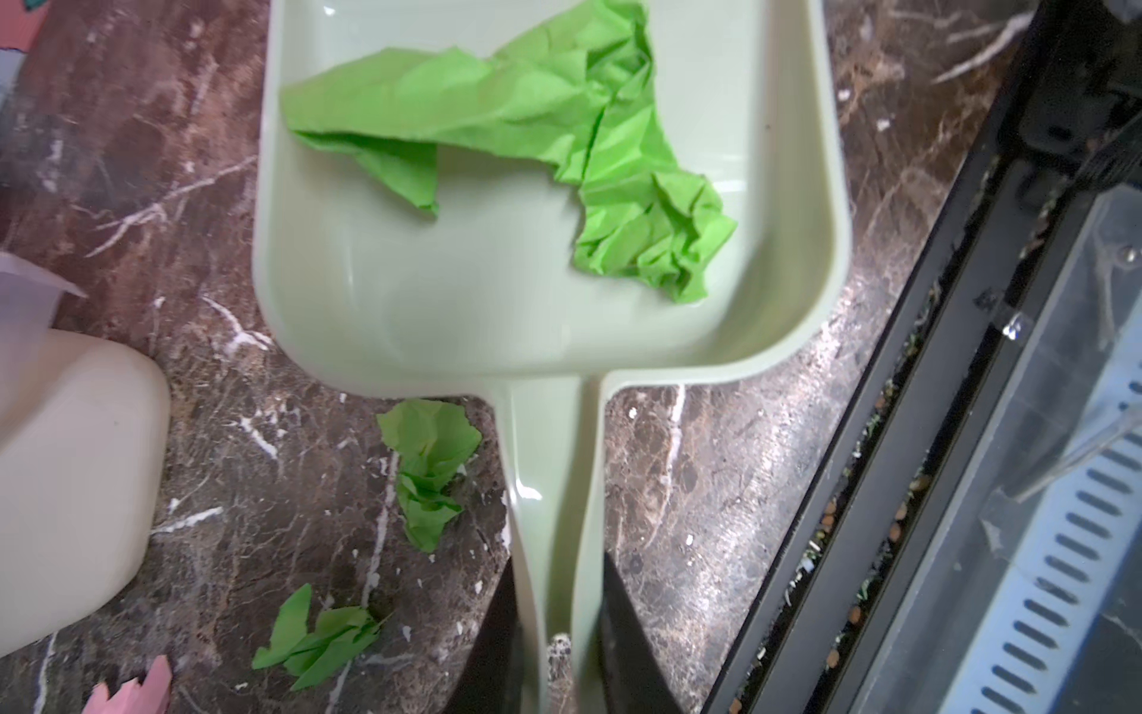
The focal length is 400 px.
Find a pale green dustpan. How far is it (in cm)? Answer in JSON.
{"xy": [410, 306], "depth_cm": 10.5}
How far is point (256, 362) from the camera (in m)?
0.29
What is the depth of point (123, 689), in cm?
27.6
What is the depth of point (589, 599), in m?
0.07
